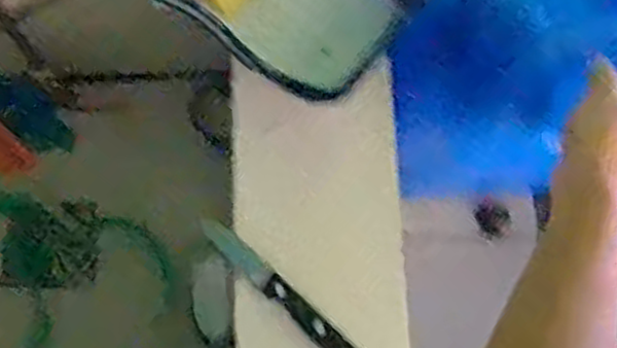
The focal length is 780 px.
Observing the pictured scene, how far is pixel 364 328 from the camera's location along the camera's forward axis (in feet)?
2.013

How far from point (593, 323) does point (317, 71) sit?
313 millimetres

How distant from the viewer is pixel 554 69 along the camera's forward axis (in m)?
0.831

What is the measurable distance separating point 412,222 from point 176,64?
0.374 m

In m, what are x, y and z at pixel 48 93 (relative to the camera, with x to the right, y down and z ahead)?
(-0.334, -0.104, 0.984)

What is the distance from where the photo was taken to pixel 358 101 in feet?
2.103

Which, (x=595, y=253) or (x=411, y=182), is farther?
(x=411, y=182)

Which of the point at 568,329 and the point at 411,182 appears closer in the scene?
the point at 568,329

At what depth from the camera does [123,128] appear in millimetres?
1021

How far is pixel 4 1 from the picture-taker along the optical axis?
816 mm

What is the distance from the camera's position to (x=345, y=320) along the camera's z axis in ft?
2.023

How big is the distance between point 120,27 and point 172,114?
133mm

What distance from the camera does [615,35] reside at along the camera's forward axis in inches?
31.05

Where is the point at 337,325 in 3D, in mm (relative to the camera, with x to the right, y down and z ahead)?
(22, 115, 615)

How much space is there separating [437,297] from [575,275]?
488mm

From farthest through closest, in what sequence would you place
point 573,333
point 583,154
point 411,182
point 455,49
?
point 411,182 > point 455,49 > point 583,154 > point 573,333

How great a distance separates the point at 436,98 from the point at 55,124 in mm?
487

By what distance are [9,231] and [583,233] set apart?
752 mm

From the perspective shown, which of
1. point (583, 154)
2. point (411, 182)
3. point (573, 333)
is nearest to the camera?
point (573, 333)

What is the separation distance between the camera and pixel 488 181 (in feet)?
3.017

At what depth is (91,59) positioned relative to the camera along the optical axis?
98.7cm

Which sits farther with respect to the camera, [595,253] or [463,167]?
[463,167]

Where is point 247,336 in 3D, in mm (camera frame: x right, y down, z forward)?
(-48, 123, 610)
